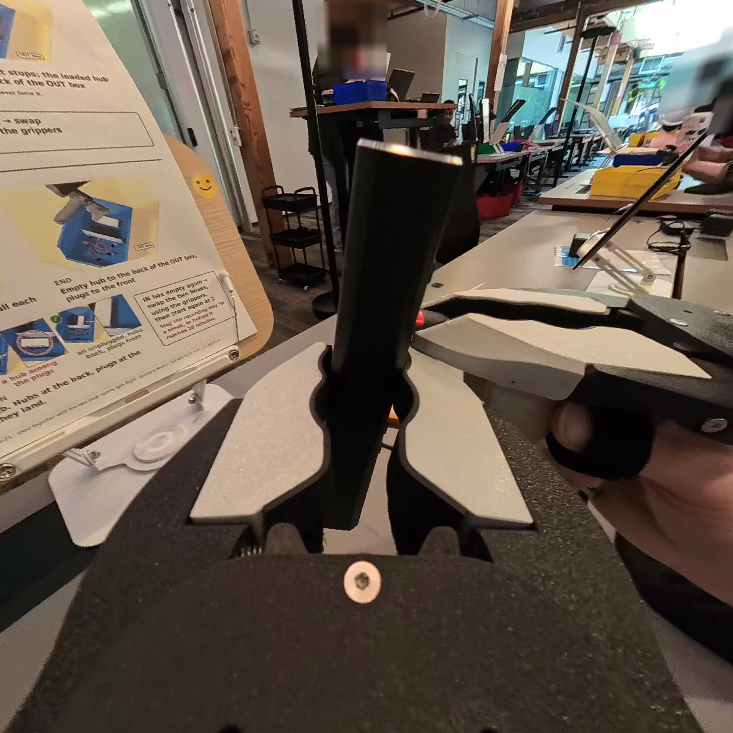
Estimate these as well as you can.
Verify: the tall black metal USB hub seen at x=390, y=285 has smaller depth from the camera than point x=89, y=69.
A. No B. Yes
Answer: B
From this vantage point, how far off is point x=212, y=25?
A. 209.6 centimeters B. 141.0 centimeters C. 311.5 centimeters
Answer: A
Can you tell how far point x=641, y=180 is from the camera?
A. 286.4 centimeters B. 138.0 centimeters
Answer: B
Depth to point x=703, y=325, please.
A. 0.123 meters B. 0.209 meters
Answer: A
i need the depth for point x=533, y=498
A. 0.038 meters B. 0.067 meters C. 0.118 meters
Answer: B
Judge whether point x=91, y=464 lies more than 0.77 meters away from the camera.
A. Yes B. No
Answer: B
